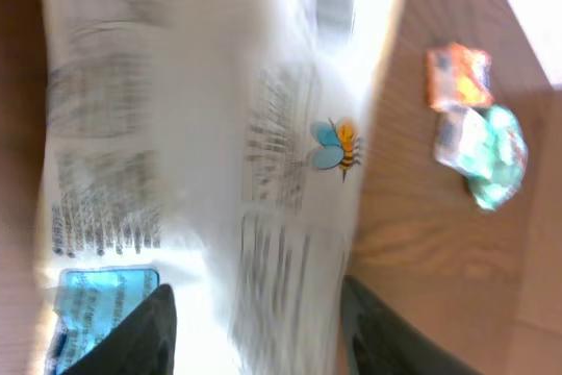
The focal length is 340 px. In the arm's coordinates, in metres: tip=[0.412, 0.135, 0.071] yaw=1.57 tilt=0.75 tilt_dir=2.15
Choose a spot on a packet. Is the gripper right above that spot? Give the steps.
Packet: pixel (211, 93)
Spot straight below the gripper: (145, 255)
Offset right in the picture: about 0.035 m
Offset up in the picture: about 0.079 m
Picture right, in the arm's axes = (cos(yaw), sin(yaw)) = (cos(1.57), sin(1.57)) = (0.001, 1.000)
Picture up, in the arm's axes = (-sin(yaw), cos(yaw)) = (-1.000, 0.001)
Move = offset right * picture right + offset up * picture up = 0.035 * (0.001, 1.000) + 0.079 * (-1.000, 0.001) = (-0.079, 0.035) m
Goal = tip + move = (0.412, 0.135) + (-0.079, 0.035) = (0.333, 0.170) m
Distance to move = sqrt((-0.079)^2 + 0.035^2) = 0.086 m
Lined up (within 0.02 m)? 0.086 >= 0.02, so no
